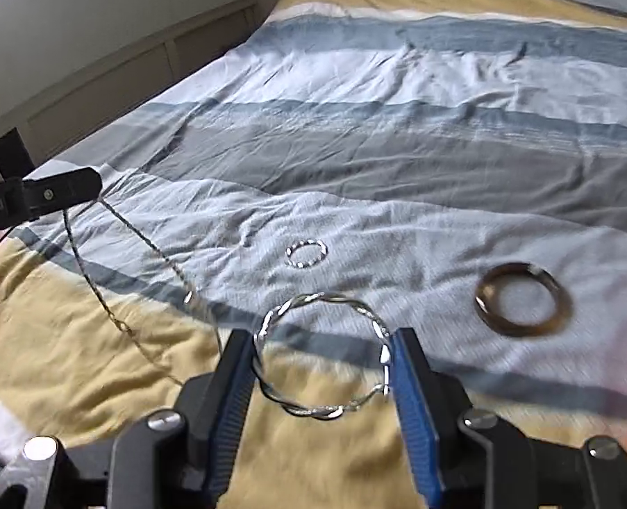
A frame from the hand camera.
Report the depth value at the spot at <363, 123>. 60.3 centimetres
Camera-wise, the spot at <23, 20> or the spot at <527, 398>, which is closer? the spot at <527, 398>
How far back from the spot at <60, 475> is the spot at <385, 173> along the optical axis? 42.6 centimetres
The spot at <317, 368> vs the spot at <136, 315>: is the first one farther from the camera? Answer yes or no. no
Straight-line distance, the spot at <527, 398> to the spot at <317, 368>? 15.1 centimetres
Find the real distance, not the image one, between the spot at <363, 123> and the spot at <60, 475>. 60.3 centimetres
